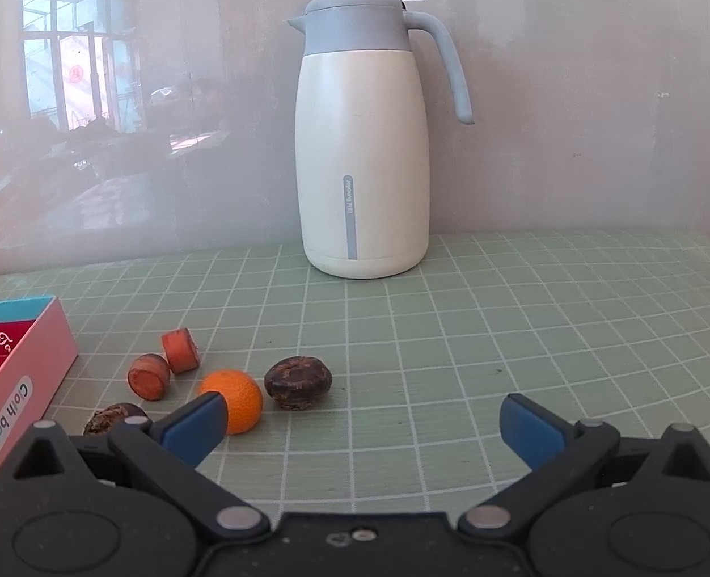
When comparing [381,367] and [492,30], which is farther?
[492,30]

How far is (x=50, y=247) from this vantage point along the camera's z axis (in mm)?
513

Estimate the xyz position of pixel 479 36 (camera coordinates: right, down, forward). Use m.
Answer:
(0.140, -0.290, 0.406)

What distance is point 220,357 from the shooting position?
0.310 metres

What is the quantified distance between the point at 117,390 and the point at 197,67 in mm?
365

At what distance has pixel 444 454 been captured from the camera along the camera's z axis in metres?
0.219

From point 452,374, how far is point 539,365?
0.066 meters

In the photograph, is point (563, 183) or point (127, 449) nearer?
point (127, 449)

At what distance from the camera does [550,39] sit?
0.402m

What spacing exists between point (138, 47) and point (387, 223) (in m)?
0.376

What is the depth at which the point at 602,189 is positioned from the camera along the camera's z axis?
483 millimetres

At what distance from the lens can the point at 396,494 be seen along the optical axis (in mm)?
198

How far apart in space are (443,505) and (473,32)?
0.464m

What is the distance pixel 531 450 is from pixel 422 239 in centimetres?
32.0

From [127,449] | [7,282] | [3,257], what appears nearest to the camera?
[127,449]

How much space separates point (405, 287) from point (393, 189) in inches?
3.55

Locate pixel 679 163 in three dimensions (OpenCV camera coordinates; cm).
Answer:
(46.7, -18.5, 45.9)

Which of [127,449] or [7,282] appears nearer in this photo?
[127,449]

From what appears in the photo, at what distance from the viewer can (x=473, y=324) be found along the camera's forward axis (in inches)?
12.87

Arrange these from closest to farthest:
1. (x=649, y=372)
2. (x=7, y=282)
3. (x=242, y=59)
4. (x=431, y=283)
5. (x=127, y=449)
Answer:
(x=127, y=449) → (x=649, y=372) → (x=431, y=283) → (x=242, y=59) → (x=7, y=282)

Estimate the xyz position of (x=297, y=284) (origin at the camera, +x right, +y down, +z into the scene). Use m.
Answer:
(-0.055, -0.004, 0.405)

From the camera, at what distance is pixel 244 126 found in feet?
1.496

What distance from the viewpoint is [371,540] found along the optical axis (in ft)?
0.170
